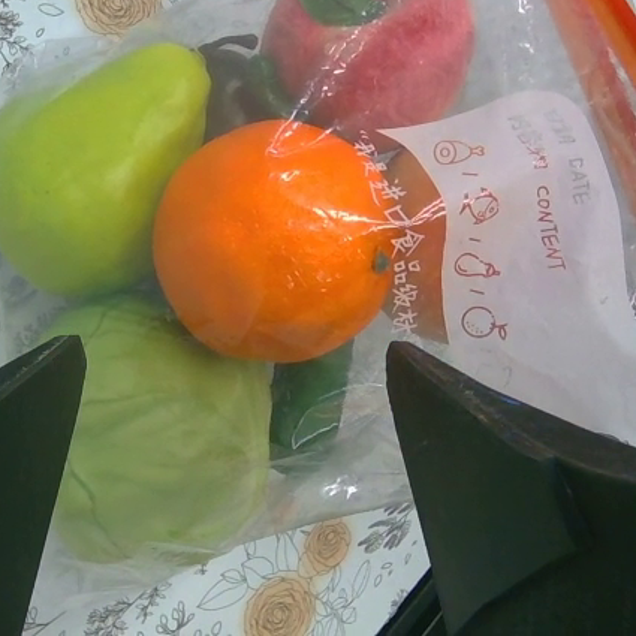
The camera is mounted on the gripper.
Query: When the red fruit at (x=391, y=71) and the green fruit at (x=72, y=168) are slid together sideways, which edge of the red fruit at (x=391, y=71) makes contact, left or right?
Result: left
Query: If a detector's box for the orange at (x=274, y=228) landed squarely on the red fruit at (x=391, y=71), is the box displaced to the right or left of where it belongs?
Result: right
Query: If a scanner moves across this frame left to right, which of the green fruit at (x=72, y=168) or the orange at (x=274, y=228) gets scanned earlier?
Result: the green fruit
